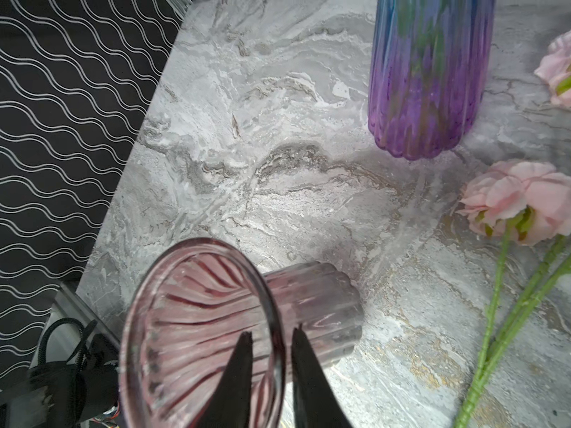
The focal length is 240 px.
What distance is the blue-to-purple vase @ x=427, y=74 from the camera at? A rough figure will do. Reply in plain English.
Answer: From where the picture was taken, the blue-to-purple vase @ x=427, y=74 is about 20 cm away.
What distance is the spot at x=355, y=310 from the camera at? A rough figure will do. Reply in plain English.
Answer: From where the picture was taken, the spot at x=355, y=310 is about 27 cm away.
What distance is the spot at x=140, y=143 from the camera at? A rough figure will do. Reply in plain English.
Answer: From where the picture was taken, the spot at x=140, y=143 is about 55 cm away.
What distance is the spot at x=147, y=65 from the camera at? A rough figure will do. Reply in plain English.
Answer: From where the picture was taken, the spot at x=147, y=65 is about 61 cm away.
What distance is the spot at x=118, y=239 from the camera at? A rough figure will do. Reply in plain English.
Answer: From where the picture was taken, the spot at x=118, y=239 is about 50 cm away.
What distance is the spot at x=49, y=91 from the camera at? A rough figure will do. Reply in plain English.
Answer: From where the picture was taken, the spot at x=49, y=91 is about 45 cm away.
the spot at x=510, y=405 or the spot at x=349, y=410 nearer to camera
Reply in plain English.
Answer: The spot at x=510, y=405 and the spot at x=349, y=410 differ in depth, and the closer of them is the spot at x=510, y=405.
If you stretched a string from the blue-to-purple vase @ x=427, y=74 straight to the spot at x=118, y=239, how long would it be? A rough figure will do. Reply in plain English.
Answer: The blue-to-purple vase @ x=427, y=74 and the spot at x=118, y=239 are 58 cm apart.
